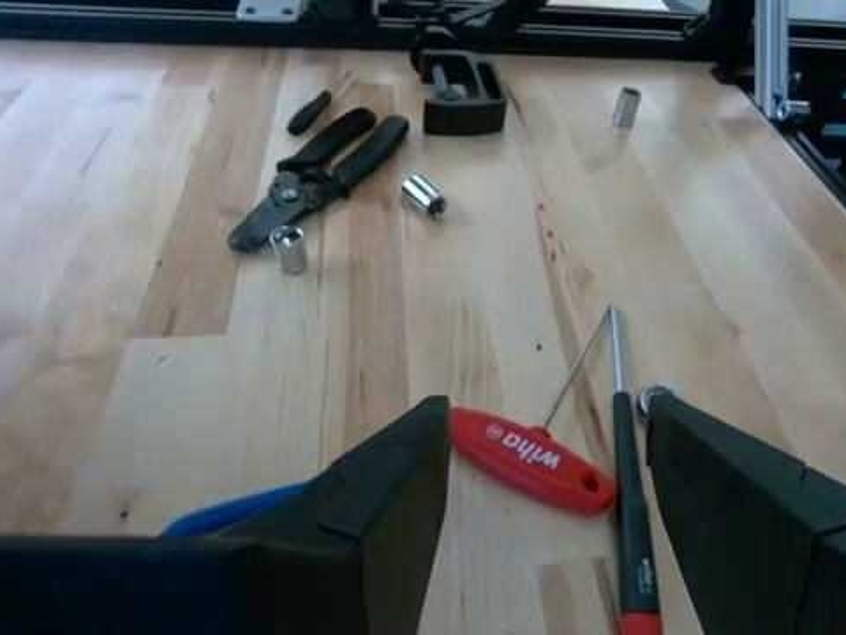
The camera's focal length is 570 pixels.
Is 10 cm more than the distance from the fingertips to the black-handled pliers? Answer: no
